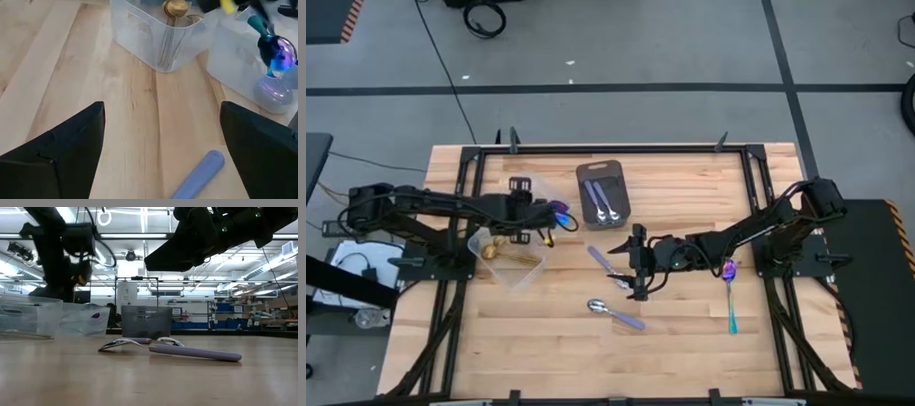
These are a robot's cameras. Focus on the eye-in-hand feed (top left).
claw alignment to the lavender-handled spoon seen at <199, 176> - 43 mm right and 121 mm down
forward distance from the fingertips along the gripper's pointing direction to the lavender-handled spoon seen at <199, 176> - 81 mm
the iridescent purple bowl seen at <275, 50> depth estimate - 261 mm
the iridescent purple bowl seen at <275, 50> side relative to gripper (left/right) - right
